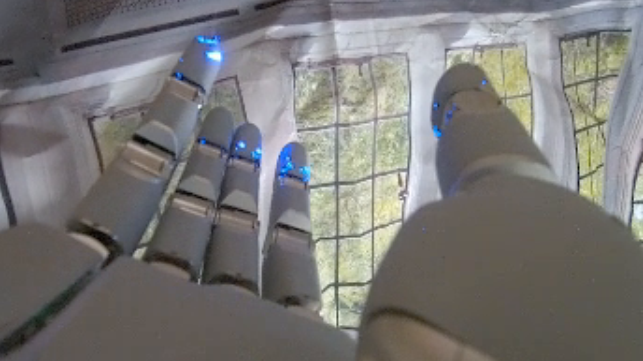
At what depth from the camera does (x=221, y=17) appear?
1.467 feet

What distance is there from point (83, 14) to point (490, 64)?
1.702 feet

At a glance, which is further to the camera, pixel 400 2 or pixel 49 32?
pixel 400 2

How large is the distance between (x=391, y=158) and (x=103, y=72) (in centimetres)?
35.3

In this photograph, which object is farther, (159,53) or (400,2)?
(400,2)

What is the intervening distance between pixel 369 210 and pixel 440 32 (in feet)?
0.751

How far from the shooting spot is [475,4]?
23.22 inches

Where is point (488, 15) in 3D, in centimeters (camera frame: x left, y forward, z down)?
(-22.4, 60.5, -20.8)

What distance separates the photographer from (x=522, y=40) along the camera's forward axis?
2.125 feet

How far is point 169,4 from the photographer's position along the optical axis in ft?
1.387

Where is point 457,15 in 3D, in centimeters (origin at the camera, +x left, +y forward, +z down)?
(-17.2, 57.0, -19.8)

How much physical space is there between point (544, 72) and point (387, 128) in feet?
1.017

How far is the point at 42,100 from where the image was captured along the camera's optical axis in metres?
0.397

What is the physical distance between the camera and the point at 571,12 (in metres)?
0.713

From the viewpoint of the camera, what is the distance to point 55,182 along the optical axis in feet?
1.314

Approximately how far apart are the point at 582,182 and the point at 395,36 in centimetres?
44.6

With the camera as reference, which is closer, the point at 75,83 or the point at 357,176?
the point at 75,83

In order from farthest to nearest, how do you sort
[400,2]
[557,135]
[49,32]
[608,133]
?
[608,133] > [557,135] > [400,2] > [49,32]

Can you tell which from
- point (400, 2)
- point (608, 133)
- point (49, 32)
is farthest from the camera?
point (608, 133)

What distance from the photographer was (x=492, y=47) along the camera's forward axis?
2.009 ft

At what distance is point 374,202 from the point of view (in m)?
0.555

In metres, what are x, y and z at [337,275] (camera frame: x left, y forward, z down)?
(-0.018, 0.562, 0.119)

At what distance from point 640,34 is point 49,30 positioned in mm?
899
